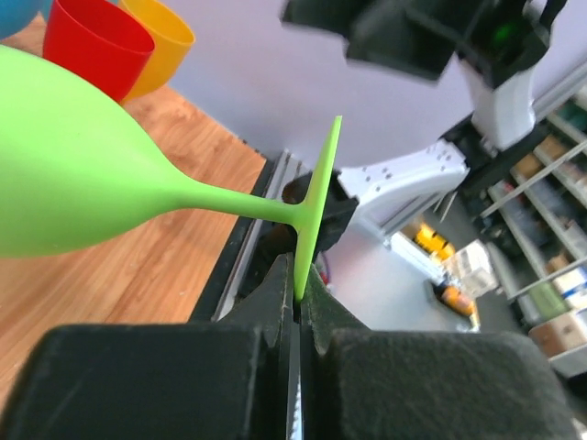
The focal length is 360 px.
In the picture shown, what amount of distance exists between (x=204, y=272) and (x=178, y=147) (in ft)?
0.723

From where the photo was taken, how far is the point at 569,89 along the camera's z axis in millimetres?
611

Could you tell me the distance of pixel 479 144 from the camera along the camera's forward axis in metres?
0.494

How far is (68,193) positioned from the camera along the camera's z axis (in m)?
0.111

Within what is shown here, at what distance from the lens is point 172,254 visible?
41.2 centimetres

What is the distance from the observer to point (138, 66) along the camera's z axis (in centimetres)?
32.4

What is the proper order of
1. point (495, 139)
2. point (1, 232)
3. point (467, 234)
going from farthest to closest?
point (467, 234), point (495, 139), point (1, 232)

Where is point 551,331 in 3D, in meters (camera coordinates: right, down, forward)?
(2.509, 1.075, 3.514)

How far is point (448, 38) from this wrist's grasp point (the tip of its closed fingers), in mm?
149

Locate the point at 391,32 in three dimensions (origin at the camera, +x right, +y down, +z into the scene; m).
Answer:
(0.043, -0.089, 0.165)

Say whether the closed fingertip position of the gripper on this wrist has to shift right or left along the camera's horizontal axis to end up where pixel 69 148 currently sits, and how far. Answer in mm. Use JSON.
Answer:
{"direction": "left", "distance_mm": 70}

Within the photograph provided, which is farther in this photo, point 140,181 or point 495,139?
point 495,139

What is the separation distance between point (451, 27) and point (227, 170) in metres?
0.447

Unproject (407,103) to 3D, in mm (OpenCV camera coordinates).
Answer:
(204, -226, 670)

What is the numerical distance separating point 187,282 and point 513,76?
39.6cm

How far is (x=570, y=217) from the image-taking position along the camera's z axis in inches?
154.39

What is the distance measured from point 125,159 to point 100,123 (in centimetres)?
1.4

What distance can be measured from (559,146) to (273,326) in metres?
5.122

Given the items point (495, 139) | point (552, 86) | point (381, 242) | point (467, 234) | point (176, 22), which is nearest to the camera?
point (176, 22)

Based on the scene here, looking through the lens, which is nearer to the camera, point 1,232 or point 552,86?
point 1,232

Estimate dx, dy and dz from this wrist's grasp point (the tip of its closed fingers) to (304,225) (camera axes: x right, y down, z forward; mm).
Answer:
(3, -18, -34)

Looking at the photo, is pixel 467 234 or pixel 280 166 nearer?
pixel 280 166

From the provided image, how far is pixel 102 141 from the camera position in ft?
0.378

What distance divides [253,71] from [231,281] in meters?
0.423

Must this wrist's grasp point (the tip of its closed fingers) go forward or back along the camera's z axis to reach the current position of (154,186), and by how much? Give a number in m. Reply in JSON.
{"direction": "back", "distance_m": 0.026}

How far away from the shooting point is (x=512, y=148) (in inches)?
18.57

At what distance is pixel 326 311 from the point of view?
0.090 m
